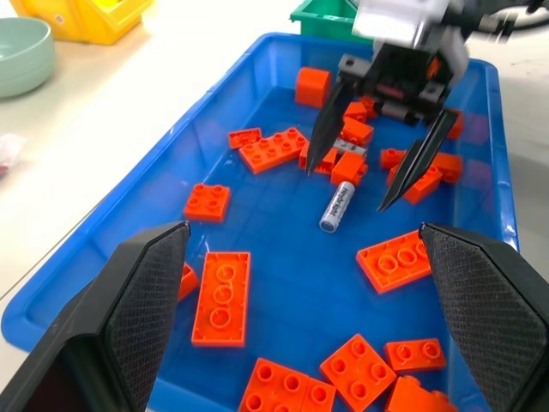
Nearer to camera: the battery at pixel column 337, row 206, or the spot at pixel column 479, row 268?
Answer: The spot at pixel column 479, row 268
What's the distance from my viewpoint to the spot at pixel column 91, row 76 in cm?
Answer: 43.4cm
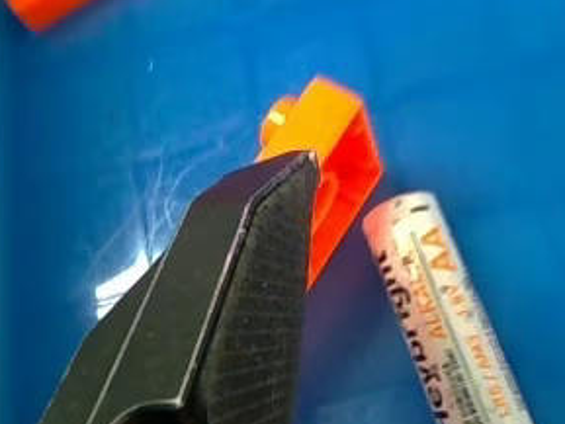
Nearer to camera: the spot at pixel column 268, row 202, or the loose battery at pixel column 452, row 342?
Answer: The spot at pixel column 268, row 202
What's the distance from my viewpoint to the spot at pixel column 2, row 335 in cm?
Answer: 14.9cm
